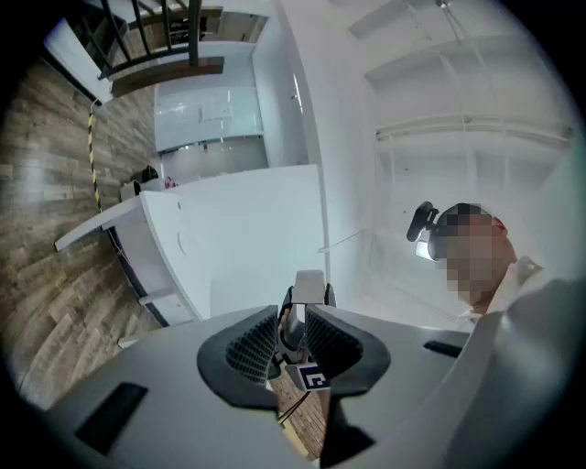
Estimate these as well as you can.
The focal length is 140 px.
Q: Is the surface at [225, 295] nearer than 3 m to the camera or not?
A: yes
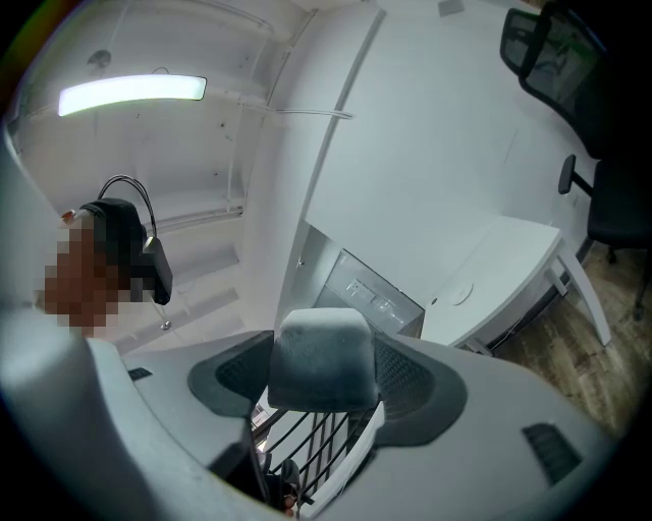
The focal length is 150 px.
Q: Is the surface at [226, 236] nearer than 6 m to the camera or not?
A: yes
